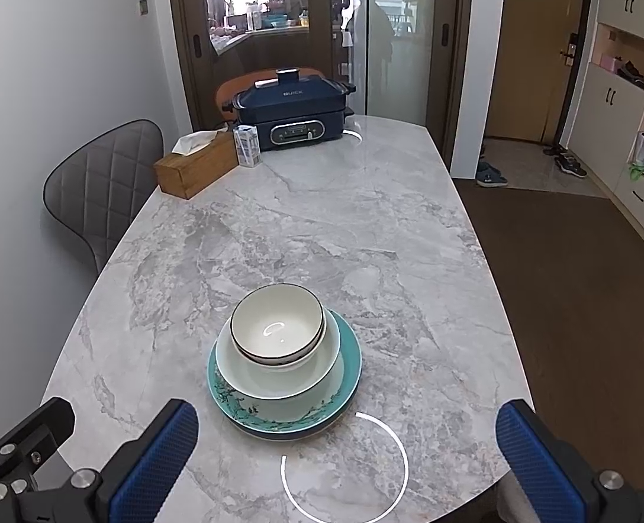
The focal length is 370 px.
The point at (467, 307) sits 56.8cm from the camera.
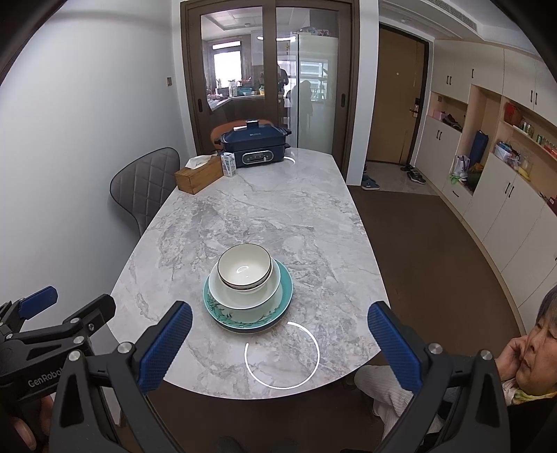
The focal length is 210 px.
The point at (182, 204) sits 82.1cm from the camera.
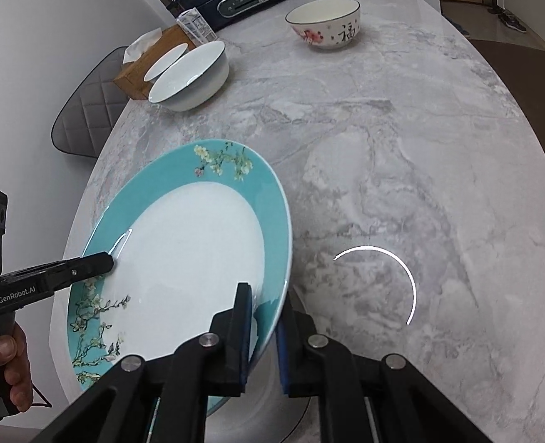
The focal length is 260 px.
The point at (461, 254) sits 15.9cm from the camera.
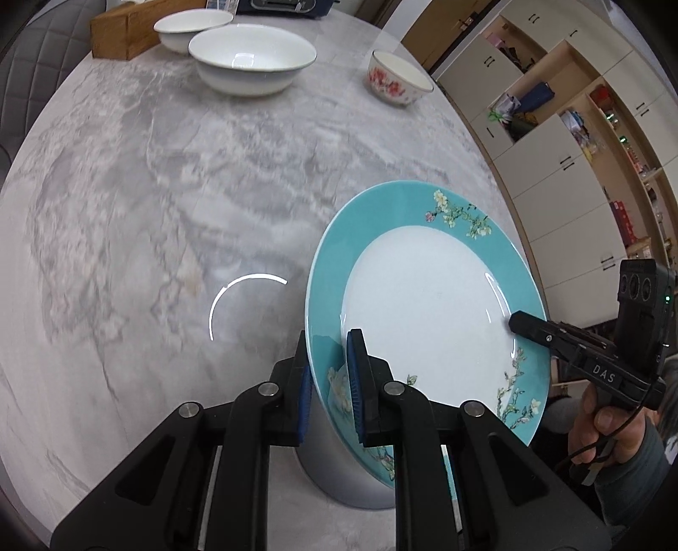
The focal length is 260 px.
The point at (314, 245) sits 22.5cm from the camera.
